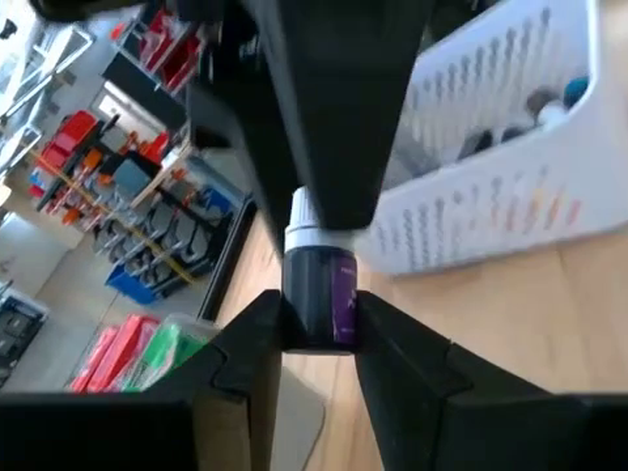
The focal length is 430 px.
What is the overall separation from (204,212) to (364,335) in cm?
344.8

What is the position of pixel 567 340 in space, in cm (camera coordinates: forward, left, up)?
(22.1, -12.6, -5.3)

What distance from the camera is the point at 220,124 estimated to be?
5.99 inches

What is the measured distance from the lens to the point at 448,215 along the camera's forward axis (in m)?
0.262

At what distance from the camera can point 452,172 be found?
228 mm

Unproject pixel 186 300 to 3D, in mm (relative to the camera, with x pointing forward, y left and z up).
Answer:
(3296, 1020, -516)

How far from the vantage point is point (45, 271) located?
4707 millimetres

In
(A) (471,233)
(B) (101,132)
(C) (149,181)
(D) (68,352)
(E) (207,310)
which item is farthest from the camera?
(D) (68,352)

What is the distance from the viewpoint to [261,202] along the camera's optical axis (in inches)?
5.23

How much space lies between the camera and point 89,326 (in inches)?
177.51

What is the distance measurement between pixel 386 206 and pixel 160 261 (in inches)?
132.89

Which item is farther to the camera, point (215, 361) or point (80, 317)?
point (80, 317)

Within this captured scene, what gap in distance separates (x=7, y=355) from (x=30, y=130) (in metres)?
2.551

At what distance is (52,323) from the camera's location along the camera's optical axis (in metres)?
4.507

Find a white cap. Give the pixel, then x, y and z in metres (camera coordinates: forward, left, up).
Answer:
[314,237], at (0.104, 0.000, -0.001)

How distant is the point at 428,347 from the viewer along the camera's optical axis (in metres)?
0.074

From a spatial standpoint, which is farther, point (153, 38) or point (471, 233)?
point (153, 38)

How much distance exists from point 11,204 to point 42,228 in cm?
41.6
